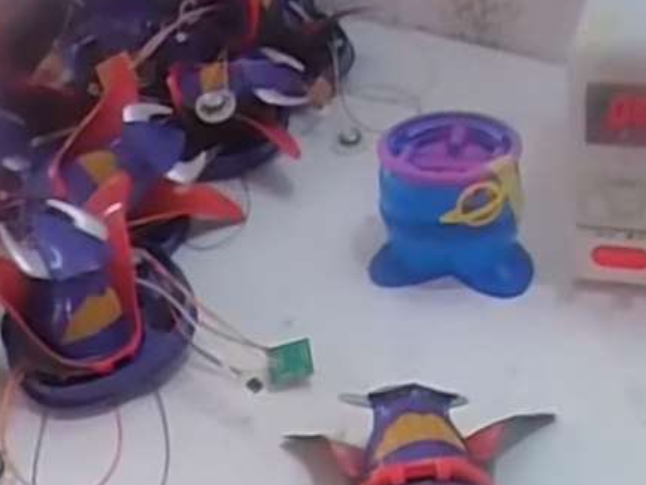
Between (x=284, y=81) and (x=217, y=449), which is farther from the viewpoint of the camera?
(x=284, y=81)

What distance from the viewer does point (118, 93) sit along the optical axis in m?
0.625

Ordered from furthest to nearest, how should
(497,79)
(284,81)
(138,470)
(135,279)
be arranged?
(497,79) > (284,81) > (135,279) > (138,470)

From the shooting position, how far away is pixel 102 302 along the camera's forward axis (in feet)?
1.743

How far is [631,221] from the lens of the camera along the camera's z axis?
0.509 metres

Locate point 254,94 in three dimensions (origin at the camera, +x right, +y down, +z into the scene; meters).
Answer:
(-0.046, -0.100, 0.672)

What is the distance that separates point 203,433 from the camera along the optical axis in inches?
20.38

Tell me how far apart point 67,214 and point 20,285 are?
0.054 m

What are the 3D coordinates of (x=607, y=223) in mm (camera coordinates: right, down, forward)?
(149, -10, 511)

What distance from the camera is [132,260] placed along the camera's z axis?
0.581 meters

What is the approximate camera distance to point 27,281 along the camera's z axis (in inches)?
19.82

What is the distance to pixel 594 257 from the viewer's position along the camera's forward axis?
1.758 ft

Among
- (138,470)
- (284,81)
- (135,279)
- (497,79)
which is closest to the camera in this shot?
(138,470)

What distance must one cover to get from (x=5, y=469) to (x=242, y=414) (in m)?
0.120

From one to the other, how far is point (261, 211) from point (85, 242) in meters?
0.165

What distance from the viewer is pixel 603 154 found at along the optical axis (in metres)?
0.509

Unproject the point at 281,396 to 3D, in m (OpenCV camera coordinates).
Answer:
(-0.022, 0.081, 0.524)

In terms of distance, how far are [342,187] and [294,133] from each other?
5.8cm

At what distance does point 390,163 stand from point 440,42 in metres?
0.285

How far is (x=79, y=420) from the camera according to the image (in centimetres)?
53.2

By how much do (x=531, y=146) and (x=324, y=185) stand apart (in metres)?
0.182

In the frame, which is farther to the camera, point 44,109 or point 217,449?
point 44,109

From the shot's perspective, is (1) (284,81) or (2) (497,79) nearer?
(1) (284,81)
